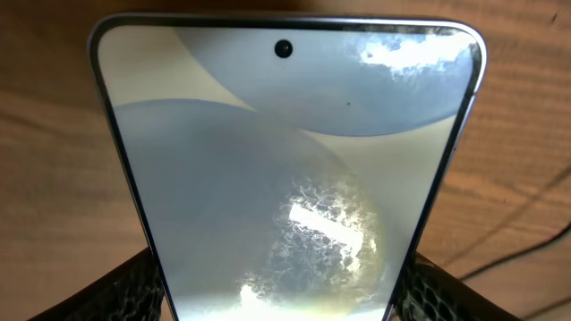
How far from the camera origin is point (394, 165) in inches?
2.59

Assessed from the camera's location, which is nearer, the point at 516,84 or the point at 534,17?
the point at 534,17

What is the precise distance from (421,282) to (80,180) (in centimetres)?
14.0

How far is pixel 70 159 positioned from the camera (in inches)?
4.77

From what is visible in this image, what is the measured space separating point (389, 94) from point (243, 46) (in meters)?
0.030

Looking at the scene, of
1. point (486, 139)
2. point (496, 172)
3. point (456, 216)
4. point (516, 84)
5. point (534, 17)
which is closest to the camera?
point (534, 17)

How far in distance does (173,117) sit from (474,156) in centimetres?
17.2

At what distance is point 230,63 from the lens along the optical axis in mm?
56

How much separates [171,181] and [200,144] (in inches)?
0.51

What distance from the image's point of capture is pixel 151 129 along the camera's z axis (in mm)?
63

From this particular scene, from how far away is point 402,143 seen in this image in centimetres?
6.3

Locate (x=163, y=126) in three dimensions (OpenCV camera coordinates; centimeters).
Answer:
(-2.6, -0.7, 6.3)

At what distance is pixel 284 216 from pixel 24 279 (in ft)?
0.582

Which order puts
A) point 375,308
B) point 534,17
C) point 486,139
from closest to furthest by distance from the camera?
1. point 375,308
2. point 534,17
3. point 486,139

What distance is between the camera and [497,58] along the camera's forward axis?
13.0 cm

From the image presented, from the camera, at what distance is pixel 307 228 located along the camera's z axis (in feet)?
0.247

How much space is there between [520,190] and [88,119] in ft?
0.849

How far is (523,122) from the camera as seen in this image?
0.159 m

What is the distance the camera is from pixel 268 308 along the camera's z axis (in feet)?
0.300

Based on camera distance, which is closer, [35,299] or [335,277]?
[335,277]

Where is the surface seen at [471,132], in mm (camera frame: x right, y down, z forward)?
(100, -15, 156)

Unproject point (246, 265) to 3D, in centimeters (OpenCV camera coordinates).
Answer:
(-1.1, 3.0, 8.2)
